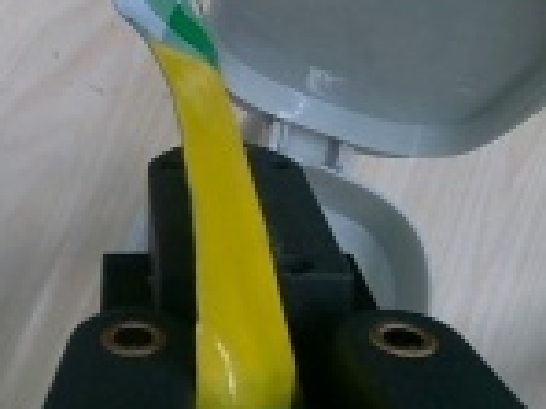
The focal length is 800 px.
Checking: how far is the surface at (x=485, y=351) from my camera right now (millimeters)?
The camera is 318 mm from the surface at (x=485, y=351).
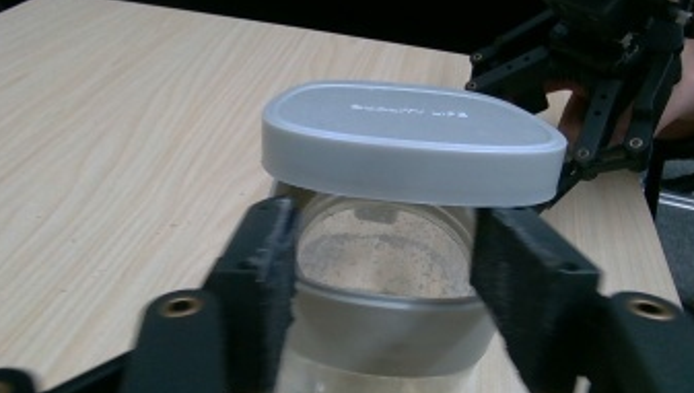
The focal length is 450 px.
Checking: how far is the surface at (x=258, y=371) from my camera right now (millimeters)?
The camera is 74 mm from the surface at (x=258, y=371).
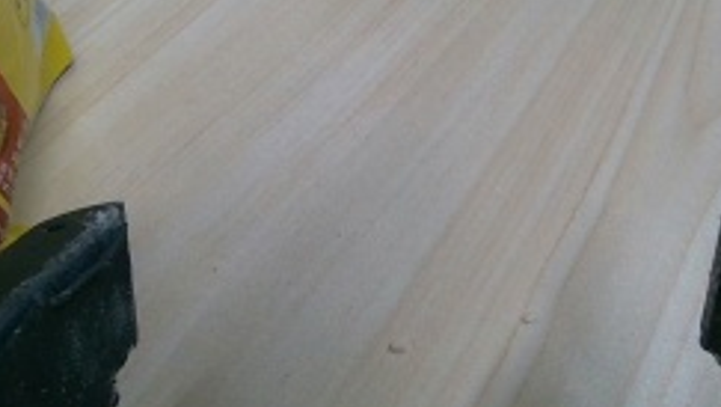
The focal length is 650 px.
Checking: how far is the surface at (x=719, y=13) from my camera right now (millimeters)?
The camera is 176 mm from the surface at (x=719, y=13).
